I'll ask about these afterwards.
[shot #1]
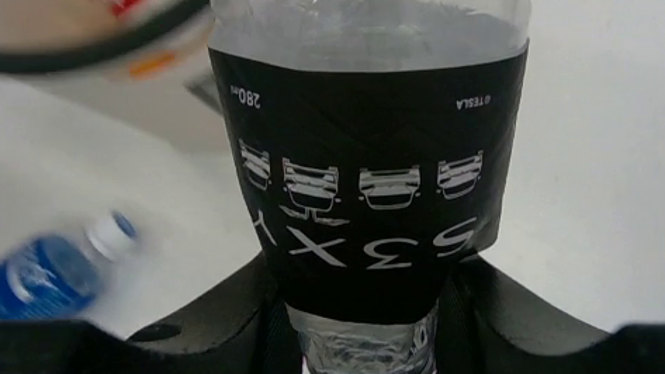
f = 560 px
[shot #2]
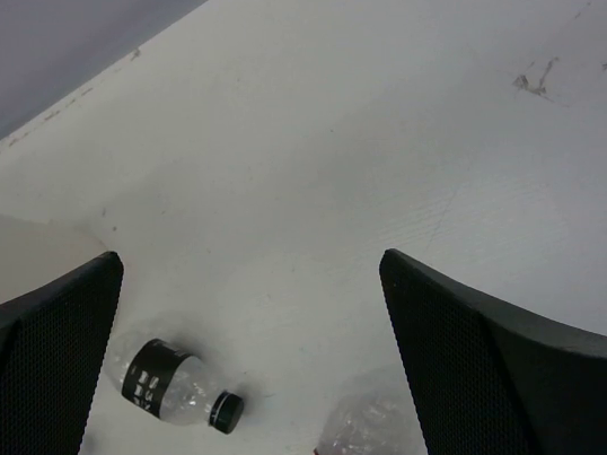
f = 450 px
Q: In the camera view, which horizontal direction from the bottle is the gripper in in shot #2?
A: right
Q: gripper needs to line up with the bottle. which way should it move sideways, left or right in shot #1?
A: left
